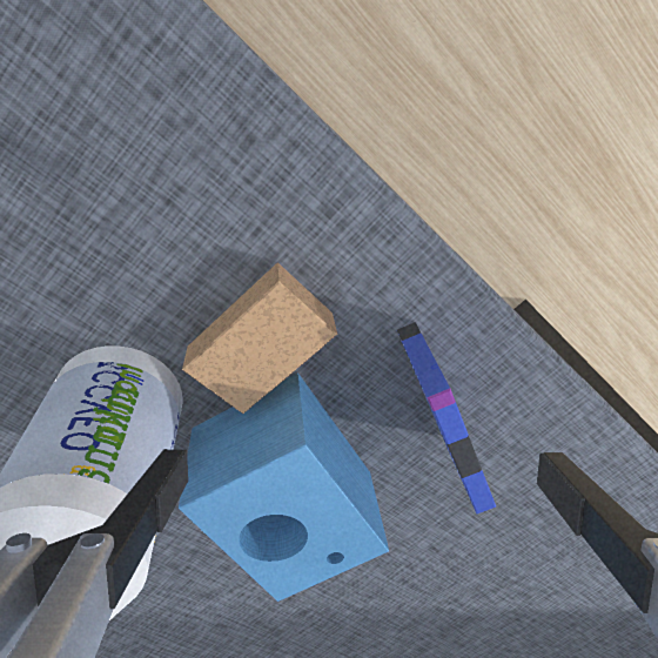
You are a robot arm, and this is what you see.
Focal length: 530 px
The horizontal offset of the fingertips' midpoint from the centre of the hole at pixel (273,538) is 0.115 metres.
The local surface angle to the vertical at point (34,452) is 0 deg.
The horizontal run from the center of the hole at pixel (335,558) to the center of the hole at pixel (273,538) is 0.037 metres.
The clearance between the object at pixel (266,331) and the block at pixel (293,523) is 0.007 metres.
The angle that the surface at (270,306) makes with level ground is 0 deg.
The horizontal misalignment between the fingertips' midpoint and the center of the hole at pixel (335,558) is 0.130 metres.
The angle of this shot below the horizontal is 60 deg.
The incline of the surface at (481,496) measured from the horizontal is 0 deg.
